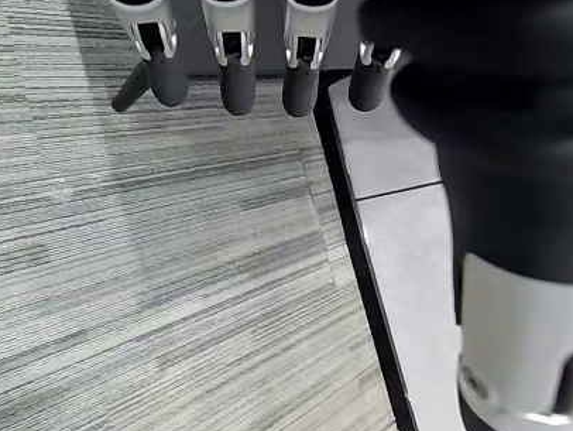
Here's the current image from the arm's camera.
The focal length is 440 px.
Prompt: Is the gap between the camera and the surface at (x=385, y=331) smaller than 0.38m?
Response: Nope.

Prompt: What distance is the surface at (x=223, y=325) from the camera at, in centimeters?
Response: 71.6cm.

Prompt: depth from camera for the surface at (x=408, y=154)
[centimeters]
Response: 77.2cm.

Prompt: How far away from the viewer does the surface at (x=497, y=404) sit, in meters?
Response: 0.080m.

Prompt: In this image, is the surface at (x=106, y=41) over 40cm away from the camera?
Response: Yep.

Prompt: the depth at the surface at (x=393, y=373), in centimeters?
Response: 91.6cm.

